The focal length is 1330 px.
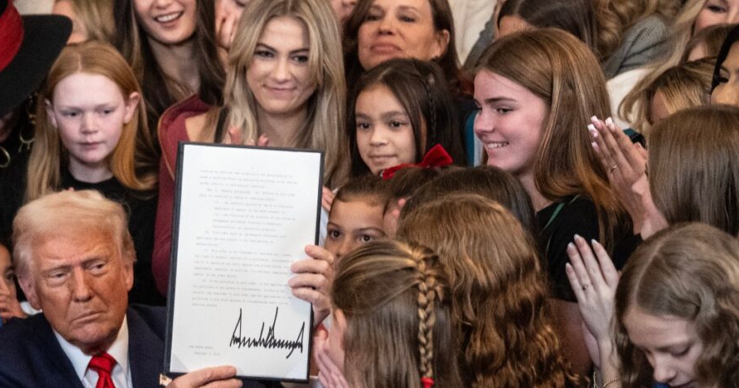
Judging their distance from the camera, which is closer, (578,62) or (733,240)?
(733,240)

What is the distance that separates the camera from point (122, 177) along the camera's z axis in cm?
497

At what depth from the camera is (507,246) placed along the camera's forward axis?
3.17 metres

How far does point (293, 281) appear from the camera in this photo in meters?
3.33

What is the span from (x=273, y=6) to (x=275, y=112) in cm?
39

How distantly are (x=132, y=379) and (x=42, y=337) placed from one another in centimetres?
28

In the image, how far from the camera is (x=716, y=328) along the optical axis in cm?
282

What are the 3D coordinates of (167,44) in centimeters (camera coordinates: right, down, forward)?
(-82, -61, 536)

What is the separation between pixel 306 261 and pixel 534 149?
96 cm

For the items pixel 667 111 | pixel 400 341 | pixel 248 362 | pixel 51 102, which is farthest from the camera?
pixel 51 102

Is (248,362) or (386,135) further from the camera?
(386,135)

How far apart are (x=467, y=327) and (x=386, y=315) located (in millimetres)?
291

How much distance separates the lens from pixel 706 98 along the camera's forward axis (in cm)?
429

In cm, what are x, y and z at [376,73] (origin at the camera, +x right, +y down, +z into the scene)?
(2, -44, 483)

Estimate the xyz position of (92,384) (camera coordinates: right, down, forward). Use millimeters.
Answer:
(-781, 536, 3721)

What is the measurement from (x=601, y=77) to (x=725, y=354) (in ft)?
4.54

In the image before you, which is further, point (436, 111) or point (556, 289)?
point (436, 111)

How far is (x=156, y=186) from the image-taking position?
16.3 feet

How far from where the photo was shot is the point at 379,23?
5452 millimetres

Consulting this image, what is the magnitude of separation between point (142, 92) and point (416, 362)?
2.67m

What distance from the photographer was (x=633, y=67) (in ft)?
17.4

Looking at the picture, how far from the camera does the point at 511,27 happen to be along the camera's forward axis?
16.5 ft

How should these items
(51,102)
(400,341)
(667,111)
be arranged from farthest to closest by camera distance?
(51,102)
(667,111)
(400,341)
